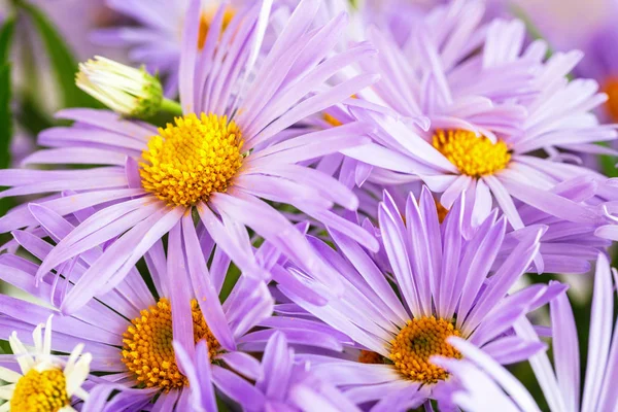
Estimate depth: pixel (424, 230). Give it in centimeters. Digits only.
12.5
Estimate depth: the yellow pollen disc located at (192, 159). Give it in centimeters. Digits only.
13.8
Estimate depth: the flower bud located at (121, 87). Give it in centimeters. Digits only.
14.4
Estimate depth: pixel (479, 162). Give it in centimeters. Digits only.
14.2
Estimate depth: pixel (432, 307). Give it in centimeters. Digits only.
13.1
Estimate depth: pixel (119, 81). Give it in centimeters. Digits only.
14.4
